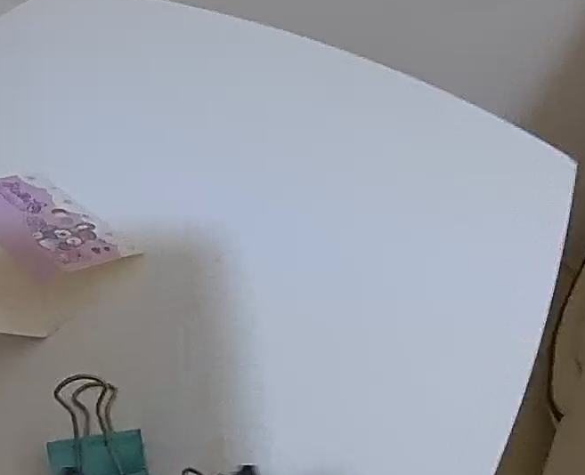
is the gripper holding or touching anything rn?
nothing that can be seen
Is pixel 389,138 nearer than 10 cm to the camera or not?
No
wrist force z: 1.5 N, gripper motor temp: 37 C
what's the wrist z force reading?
1.5 N
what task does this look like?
Can't tell for sure, but it may be picking up or tidying small items on a surface.
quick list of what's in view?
white table, binder clip, folded paper with purple print, beige item at right edge, dark bits at bottom edge
